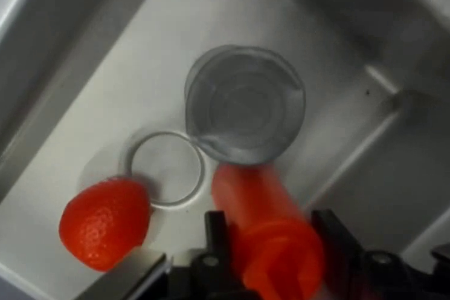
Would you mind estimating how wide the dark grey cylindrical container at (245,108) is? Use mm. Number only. 41
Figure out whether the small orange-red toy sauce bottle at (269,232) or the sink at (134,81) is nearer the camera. small orange-red toy sauce bottle
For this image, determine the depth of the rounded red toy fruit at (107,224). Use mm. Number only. 204
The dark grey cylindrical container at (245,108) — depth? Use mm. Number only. 150
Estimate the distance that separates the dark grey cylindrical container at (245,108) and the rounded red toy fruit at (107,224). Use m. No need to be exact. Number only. 0.09
